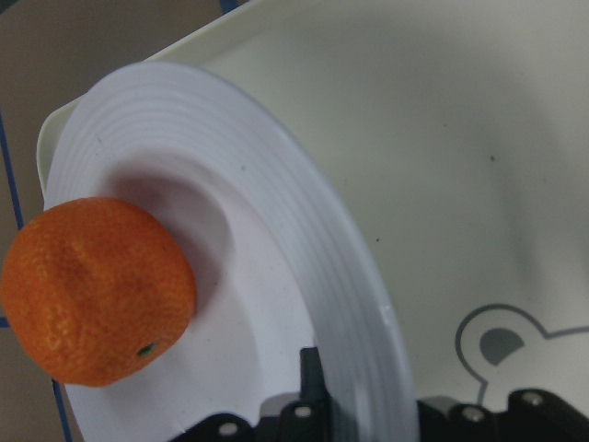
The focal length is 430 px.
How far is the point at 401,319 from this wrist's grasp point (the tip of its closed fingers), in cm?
4.9

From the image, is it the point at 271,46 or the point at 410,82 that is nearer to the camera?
the point at 410,82

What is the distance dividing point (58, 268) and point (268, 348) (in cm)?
8.3

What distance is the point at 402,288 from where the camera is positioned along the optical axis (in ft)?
0.620

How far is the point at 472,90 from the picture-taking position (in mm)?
166

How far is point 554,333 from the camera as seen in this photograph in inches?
6.35

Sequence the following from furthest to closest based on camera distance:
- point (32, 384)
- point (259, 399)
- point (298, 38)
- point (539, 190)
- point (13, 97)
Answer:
1. point (32, 384)
2. point (13, 97)
3. point (298, 38)
4. point (259, 399)
5. point (539, 190)

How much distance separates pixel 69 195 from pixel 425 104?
0.506 feet

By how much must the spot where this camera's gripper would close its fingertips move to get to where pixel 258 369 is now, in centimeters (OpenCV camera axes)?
(-2.8, 0.3, 1.7)

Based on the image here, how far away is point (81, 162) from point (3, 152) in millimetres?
247

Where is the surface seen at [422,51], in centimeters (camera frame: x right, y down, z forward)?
(5.0, -6.8, 17.4)

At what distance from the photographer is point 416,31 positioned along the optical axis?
174 millimetres

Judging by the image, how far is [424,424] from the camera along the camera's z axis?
0.352 ft

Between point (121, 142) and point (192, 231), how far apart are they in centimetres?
4.3

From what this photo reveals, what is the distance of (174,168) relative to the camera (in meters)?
0.144

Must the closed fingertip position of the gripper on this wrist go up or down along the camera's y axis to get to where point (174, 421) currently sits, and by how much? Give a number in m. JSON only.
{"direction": "down", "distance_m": 0.035}

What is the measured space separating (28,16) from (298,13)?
0.773 ft

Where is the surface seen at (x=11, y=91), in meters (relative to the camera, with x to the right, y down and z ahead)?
(-0.229, -0.100, 0.336)

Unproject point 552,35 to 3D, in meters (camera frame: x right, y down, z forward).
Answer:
(0.090, -0.065, 0.151)

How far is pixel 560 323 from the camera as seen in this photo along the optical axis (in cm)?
16.0

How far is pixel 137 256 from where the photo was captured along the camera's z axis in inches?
6.11

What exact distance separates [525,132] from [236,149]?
0.364ft

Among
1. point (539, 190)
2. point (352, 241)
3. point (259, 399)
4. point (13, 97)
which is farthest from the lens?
point (13, 97)

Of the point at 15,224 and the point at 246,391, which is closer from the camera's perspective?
the point at 246,391

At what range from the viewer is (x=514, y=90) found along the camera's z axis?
0.521 ft

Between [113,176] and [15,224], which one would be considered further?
[15,224]

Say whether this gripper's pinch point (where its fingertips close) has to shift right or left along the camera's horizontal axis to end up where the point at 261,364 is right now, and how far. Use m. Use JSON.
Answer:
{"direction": "left", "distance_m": 0.027}
